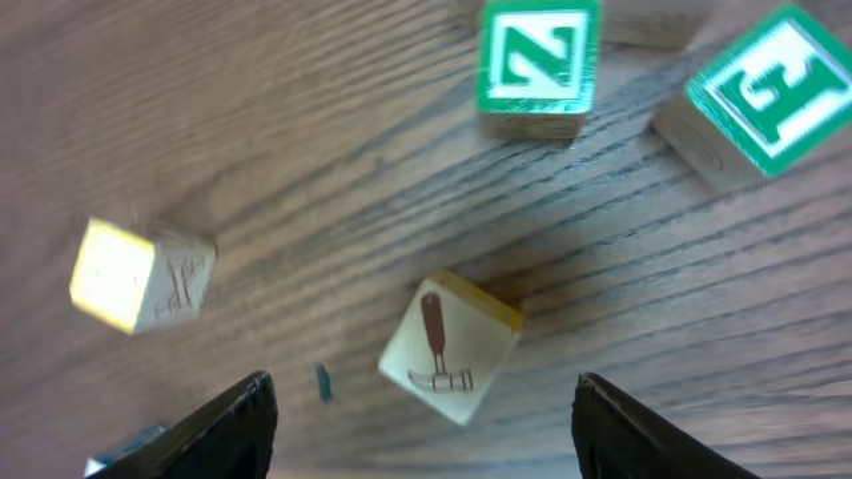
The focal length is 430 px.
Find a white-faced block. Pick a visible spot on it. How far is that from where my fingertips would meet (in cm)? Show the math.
Where the fingertips would meet: pixel (421, 396), depth ~ 9.5 cm
White-faced block: pixel (762, 107), depth ~ 9.8 cm
Ahead = object depth - fingertip depth = 9.8 - 9.5 = 0.3 cm
Right of the fingertips ~ 7.9 cm
Down from the fingertips ~ -6.5 cm
Distance = sqrt(ahead**2 + right**2 + down**2) = sqrt(0.3**2 + 7.9**2 + (-6.5)**2) = 10.2 cm
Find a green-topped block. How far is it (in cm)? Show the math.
Position in the image: (539, 32)
Opposite edges: (480, 64), (595, 70)
Span in the image = sqrt((595 - 480)**2 + (70 - 64)**2) = 115 px
Physical span ~ 2.9 cm
Distance from the camera = focal length * physical span / span in the image = 430 * 2.9 / 115 = 10.8 cm
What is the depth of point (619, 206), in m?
0.13
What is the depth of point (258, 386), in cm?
8.5
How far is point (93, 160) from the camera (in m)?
0.19
